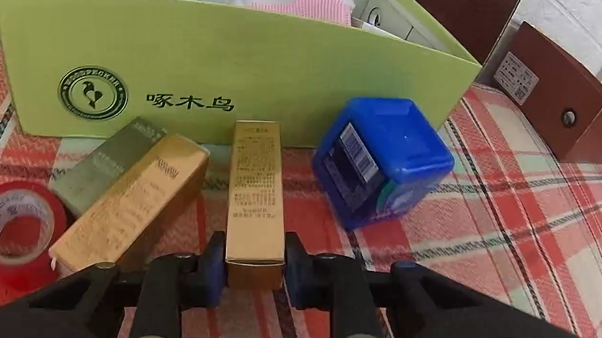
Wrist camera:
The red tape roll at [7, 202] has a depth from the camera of 131 mm.
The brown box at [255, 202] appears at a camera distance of 139 mm.
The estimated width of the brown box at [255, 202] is 21 mm.
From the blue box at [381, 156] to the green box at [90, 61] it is 142 mm.
